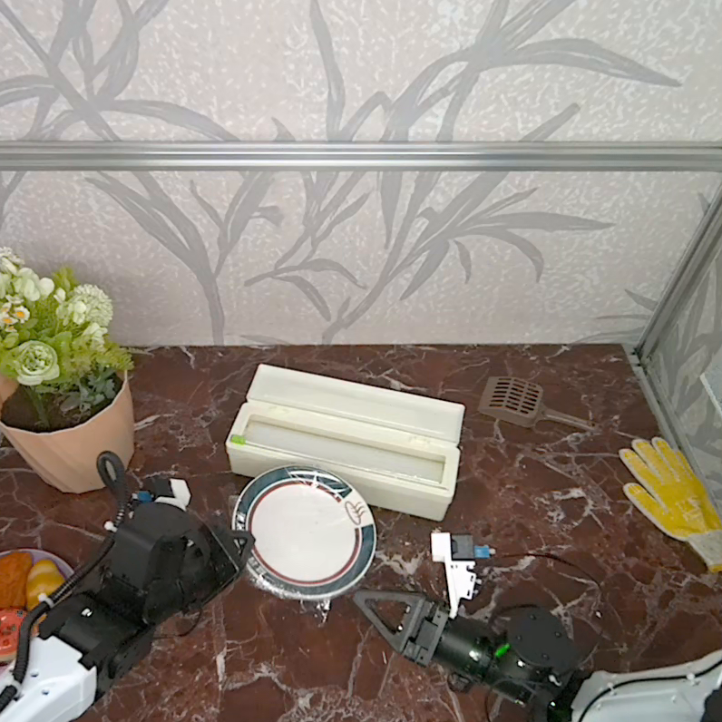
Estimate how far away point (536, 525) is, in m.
1.000
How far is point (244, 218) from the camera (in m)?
1.068
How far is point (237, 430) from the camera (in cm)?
102.1
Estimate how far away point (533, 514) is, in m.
1.016
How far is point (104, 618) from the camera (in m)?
0.593
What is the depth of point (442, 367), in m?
1.210
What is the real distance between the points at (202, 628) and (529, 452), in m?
0.583
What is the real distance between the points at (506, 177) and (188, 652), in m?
0.830
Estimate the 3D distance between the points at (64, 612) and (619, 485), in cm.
84.8
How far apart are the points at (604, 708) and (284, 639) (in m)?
0.419
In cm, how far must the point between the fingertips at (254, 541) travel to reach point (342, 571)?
11.3
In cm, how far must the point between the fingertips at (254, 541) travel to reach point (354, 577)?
12.8
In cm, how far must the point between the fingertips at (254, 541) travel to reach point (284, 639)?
17.2
